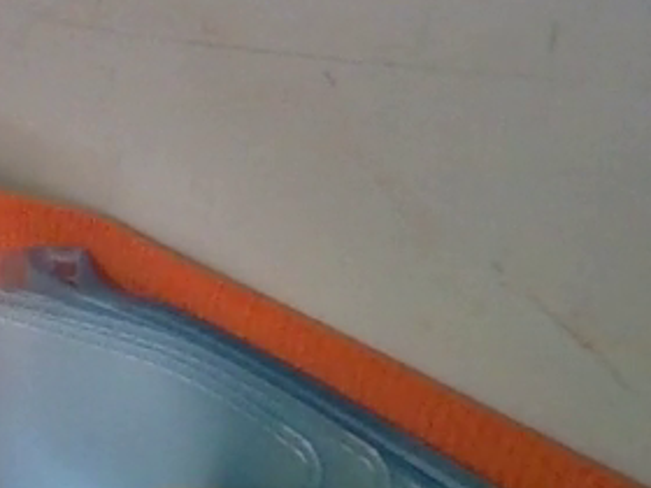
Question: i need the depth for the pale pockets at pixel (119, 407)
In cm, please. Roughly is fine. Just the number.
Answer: 10

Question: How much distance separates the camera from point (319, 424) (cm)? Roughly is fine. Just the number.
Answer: 9

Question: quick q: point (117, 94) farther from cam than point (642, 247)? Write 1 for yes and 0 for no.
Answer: 1

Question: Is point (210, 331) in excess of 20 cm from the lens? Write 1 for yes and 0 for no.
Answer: 0

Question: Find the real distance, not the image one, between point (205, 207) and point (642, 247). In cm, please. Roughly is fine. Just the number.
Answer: 4

